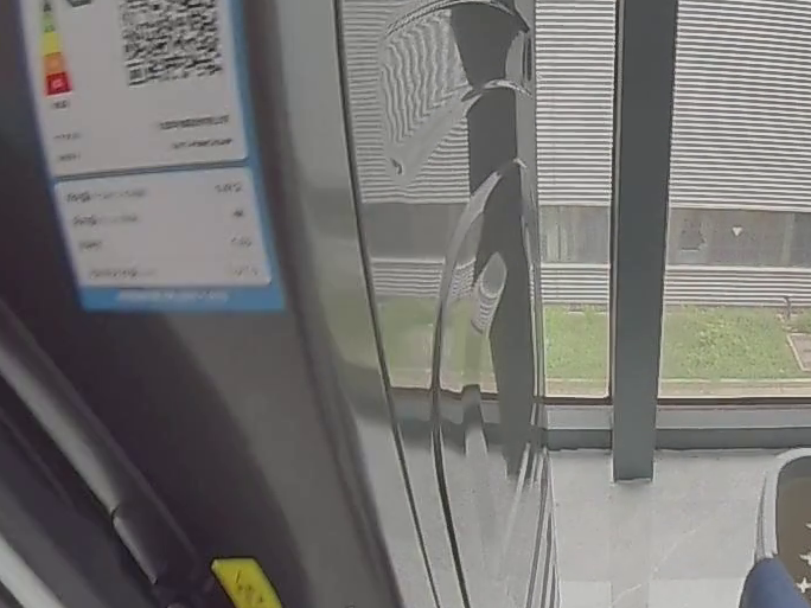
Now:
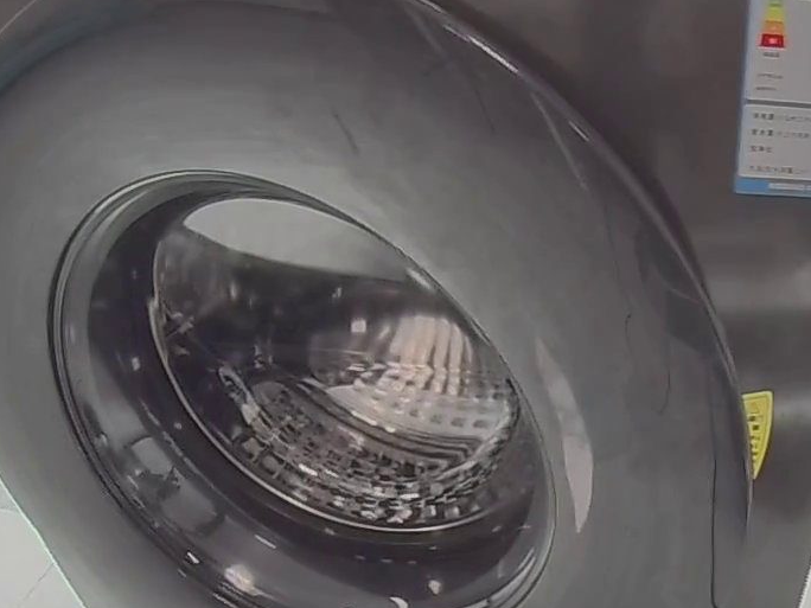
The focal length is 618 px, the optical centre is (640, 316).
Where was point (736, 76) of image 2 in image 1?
[38, 147]
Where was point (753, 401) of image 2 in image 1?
[234, 569]
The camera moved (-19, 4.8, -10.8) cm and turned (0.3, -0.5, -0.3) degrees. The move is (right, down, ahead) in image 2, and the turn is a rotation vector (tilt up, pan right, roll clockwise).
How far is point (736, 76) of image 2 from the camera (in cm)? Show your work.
Match in image 1: (38, 147)
Lens distortion: too large to triangulate
Estimated depth ≈ 22.5 cm
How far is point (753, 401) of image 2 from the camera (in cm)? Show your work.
Match in image 1: (234, 569)
Lens distortion: too large to triangulate
Estimated depth ≈ 29.0 cm
